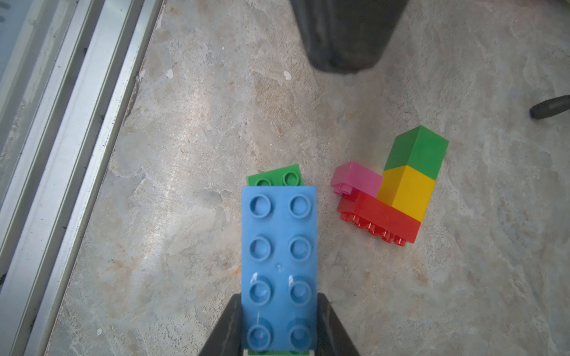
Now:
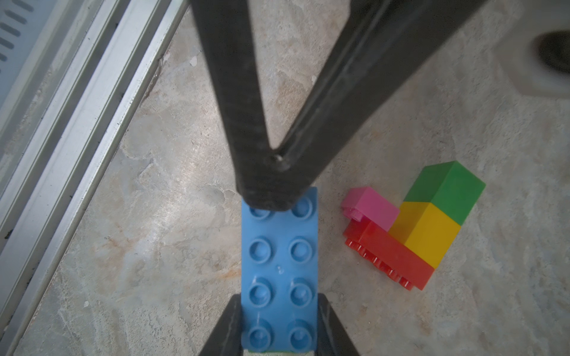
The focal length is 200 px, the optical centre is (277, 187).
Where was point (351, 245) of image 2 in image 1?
[346, 218]
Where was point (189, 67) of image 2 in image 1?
[166, 80]
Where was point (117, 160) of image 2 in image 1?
[108, 181]
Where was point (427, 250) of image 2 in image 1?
[411, 206]
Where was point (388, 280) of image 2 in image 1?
[383, 243]
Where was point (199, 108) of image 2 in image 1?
[183, 118]
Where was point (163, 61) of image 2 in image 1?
[139, 78]
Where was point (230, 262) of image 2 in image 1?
[238, 258]
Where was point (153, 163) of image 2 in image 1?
[146, 177]
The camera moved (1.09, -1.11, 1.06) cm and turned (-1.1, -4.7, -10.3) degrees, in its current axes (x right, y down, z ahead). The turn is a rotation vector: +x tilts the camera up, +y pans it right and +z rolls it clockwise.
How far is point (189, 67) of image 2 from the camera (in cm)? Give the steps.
Same point in image 1: (166, 80)
Lens distortion: small, but non-square pixels can throw off triangulation
Estimated depth ≈ 18.5 cm
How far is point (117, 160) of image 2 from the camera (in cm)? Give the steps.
Same point in image 1: (108, 181)
Lens distortion: small
With the camera's turn undone = (108, 181) rotated by (1.1, 4.7, 10.3) degrees = (138, 151)
Shift in x = 138 − 117 = 21 px
Pixels from centre = 138 − 277 = -139 px
Depth = (focal length × move right − pixels from centre × move ahead) ÷ shift = (200 × 1.09 − (-139) × 1.06) ÷ 21 = (218 − (-147.34)) ÷ 21 = 365.34 ÷ 21 = 17.4 cm
